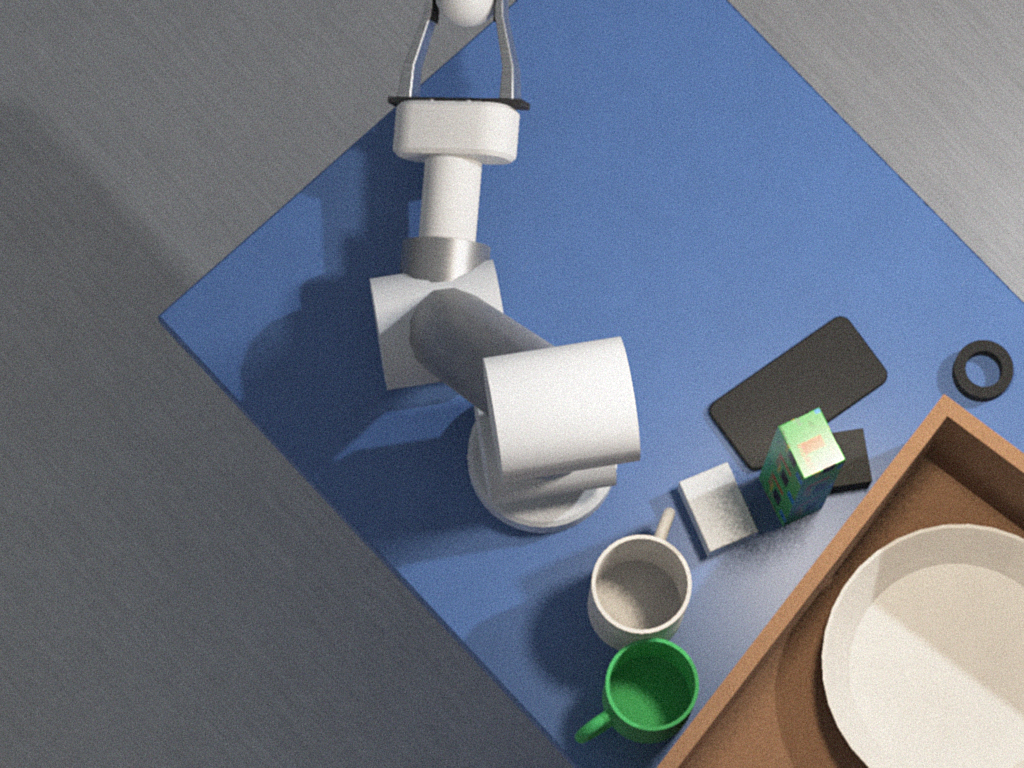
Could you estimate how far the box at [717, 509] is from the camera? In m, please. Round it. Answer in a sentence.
That's 3.4 m.
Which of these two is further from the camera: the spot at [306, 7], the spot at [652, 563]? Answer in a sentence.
The spot at [306, 7] is further.
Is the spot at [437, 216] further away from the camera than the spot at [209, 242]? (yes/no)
No.
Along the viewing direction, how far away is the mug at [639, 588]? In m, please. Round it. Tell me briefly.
Somewhere near 3.4 m.
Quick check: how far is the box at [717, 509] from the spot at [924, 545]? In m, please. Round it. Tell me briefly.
0.2 m or so.
